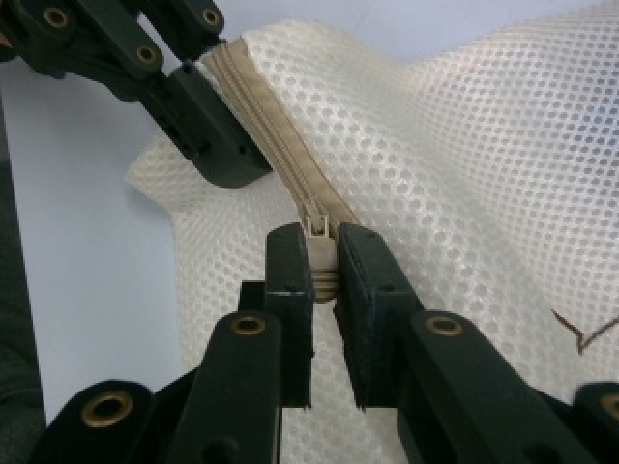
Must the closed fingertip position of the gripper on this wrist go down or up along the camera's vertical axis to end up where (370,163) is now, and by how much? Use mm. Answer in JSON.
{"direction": "up", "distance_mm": 28}

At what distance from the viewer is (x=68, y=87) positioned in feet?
0.668

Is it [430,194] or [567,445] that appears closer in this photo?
[567,445]

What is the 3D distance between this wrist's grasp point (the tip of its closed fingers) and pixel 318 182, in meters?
0.024

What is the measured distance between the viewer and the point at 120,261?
0.170 metres

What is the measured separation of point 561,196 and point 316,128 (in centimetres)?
11.4

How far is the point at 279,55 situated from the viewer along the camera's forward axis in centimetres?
13.9

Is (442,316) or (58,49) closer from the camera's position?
(442,316)

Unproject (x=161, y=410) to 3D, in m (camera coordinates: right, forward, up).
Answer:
(-0.021, 0.059, -0.026)

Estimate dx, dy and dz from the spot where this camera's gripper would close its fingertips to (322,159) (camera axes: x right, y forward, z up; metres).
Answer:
(0.002, 0.016, 0.028)

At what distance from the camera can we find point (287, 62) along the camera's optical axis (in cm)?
13.9

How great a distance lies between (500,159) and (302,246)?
0.441 ft

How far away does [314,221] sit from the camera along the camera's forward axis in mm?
116

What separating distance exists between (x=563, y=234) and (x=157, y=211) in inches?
6.69

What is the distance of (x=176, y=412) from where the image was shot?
2.45 inches

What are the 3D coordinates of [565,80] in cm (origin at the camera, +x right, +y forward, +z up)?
(11.5, 19.5, 6.9)

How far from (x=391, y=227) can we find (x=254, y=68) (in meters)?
0.068

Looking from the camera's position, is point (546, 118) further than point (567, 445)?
Yes

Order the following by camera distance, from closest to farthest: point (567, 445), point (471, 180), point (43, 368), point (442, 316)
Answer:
point (567, 445)
point (442, 316)
point (43, 368)
point (471, 180)

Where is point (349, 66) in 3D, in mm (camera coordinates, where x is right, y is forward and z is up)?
(15, 161, 63)

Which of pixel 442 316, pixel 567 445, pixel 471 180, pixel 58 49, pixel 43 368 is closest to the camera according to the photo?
pixel 567 445

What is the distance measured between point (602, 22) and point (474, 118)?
0.250ft

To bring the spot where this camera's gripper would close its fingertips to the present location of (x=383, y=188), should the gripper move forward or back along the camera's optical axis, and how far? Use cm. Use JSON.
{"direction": "forward", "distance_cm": 2.2}

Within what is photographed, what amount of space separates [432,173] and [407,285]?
0.236ft

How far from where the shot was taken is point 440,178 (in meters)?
0.141

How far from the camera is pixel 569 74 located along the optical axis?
196mm

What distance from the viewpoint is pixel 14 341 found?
0.769 ft
